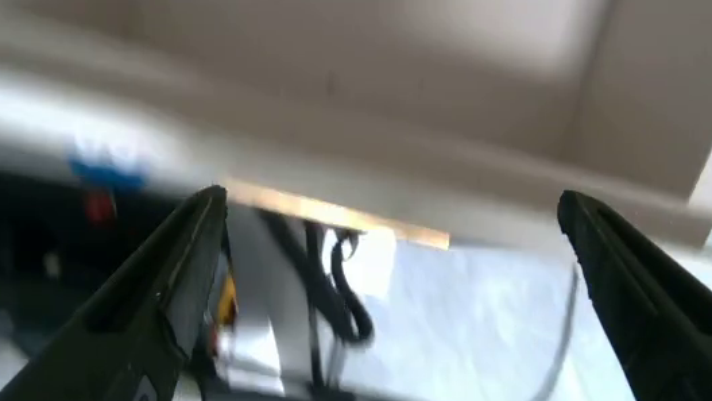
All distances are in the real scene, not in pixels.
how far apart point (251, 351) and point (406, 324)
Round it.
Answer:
29cm or so.
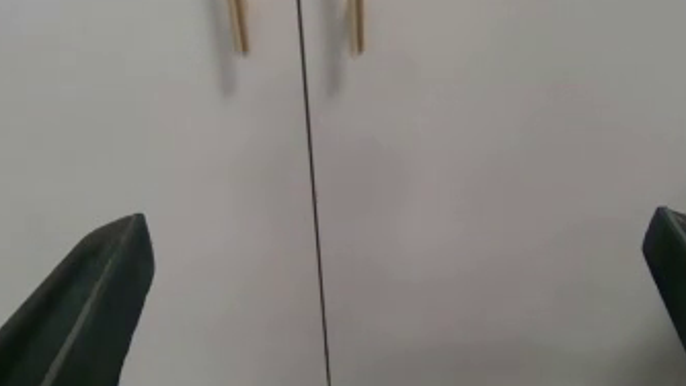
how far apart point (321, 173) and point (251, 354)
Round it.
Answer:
26cm or so.
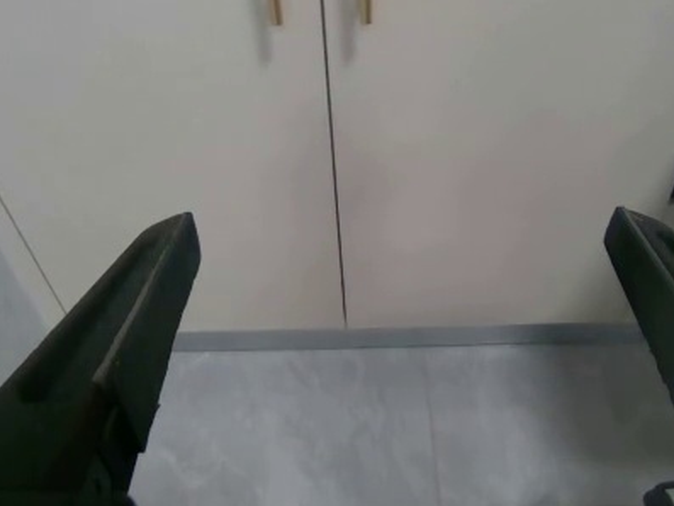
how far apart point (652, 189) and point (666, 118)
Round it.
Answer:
10cm or so.
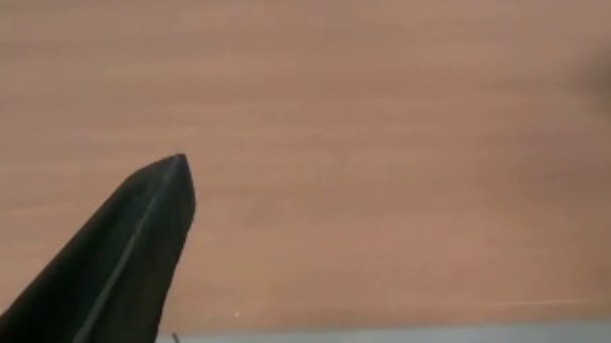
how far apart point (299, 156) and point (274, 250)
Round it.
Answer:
10cm or so.
